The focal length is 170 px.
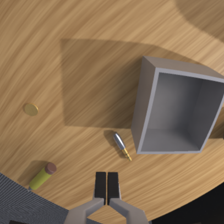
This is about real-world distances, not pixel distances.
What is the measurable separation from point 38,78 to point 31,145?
0.356 ft

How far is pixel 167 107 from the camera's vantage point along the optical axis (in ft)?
0.683

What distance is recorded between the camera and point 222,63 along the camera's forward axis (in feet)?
0.602

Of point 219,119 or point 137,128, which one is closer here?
point 137,128

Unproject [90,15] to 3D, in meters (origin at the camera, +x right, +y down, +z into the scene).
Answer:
(-0.019, -0.097, 0.152)

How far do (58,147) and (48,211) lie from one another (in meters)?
1.703

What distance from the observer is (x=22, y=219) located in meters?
1.641

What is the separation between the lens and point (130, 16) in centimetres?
15.5

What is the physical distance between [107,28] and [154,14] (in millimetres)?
51

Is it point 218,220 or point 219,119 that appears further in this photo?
point 218,220

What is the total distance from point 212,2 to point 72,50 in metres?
0.170

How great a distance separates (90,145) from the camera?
236mm

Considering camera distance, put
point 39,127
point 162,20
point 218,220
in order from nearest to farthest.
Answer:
1. point 162,20
2. point 39,127
3. point 218,220

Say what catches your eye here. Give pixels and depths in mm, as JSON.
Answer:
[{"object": "plug", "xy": [121, 145], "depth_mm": 227}, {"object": "coin", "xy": [31, 109], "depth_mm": 199}, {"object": "marker", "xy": [42, 176], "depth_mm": 244}, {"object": "tray", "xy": [176, 106], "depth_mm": 208}]

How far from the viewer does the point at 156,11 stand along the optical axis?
0.152 meters

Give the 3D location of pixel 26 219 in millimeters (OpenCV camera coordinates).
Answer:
(-1037, 1332, 1631)

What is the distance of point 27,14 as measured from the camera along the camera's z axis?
14.3cm

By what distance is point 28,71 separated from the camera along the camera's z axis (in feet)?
0.577
